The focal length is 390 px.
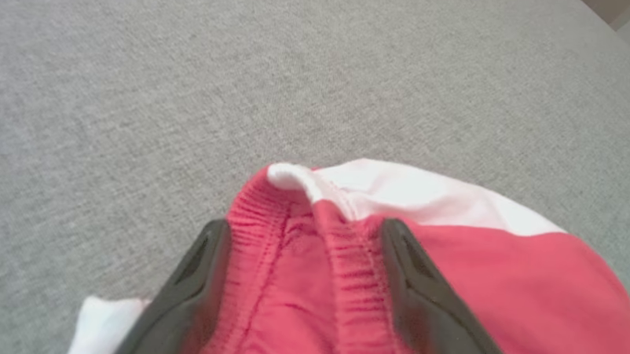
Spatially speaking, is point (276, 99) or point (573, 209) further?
point (573, 209)

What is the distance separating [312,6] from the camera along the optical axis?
0.721 feet

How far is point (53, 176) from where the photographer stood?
10.9 centimetres

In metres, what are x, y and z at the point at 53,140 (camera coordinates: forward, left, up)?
(0.116, 0.081, 0.012)

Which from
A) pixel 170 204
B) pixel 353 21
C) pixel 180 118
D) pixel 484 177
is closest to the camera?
pixel 170 204

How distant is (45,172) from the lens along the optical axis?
10.9 cm

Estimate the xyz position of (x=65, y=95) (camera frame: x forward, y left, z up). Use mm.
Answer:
(127, 84, 28)

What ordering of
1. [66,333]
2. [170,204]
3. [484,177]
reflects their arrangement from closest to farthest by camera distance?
[66,333] → [170,204] → [484,177]

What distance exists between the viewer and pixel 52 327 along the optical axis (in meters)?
0.088

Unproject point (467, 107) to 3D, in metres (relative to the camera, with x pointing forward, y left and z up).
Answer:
(0.219, -0.085, 0.039)

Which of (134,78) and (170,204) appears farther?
(134,78)

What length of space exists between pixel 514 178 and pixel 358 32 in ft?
0.378

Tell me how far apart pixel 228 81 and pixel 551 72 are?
24.4cm

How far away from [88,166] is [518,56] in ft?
0.931

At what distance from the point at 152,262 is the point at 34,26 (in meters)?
0.107

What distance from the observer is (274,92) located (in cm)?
16.5

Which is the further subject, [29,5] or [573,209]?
[573,209]

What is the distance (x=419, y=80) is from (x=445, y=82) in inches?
0.76

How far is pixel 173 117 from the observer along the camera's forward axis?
138 mm

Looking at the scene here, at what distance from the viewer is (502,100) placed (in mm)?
239

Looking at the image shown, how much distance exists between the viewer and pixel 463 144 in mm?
198

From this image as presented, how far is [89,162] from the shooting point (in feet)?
0.380

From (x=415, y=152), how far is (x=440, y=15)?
15.0cm
